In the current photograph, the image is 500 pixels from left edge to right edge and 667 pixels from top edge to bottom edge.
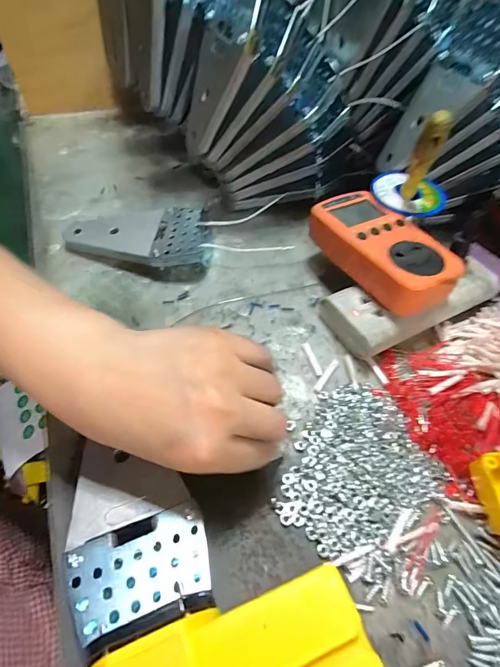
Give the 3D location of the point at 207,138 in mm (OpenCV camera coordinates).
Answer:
(-39, -178, 338)

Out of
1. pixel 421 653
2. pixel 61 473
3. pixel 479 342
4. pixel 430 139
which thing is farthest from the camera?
pixel 479 342

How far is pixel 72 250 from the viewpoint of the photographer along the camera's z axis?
35.0 cm

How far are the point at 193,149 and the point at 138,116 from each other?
238 millimetres

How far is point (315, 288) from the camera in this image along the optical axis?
13.50 inches

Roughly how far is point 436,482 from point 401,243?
0.176 meters

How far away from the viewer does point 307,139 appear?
0.349 metres

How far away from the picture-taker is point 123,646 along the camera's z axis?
0.494 ft

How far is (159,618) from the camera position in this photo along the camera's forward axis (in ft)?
0.512

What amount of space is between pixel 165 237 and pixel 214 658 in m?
0.293

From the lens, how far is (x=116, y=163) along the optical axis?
448 millimetres

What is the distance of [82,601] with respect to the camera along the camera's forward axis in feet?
0.574

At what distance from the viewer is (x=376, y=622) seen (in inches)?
7.82

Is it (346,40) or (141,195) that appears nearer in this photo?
(346,40)

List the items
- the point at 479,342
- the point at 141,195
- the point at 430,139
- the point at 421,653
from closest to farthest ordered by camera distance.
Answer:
the point at 421,653 → the point at 430,139 → the point at 479,342 → the point at 141,195

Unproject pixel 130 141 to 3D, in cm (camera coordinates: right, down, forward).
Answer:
(-15.4, -24.6, 47.5)

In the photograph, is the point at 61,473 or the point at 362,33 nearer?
the point at 61,473

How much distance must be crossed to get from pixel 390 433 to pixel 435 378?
60 millimetres

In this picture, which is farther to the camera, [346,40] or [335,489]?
[346,40]

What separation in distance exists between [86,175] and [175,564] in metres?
0.413

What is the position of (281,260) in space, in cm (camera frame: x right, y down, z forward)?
(3.1, -7.2, 36.4)

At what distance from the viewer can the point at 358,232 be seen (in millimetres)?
302

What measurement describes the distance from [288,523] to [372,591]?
5.6 cm
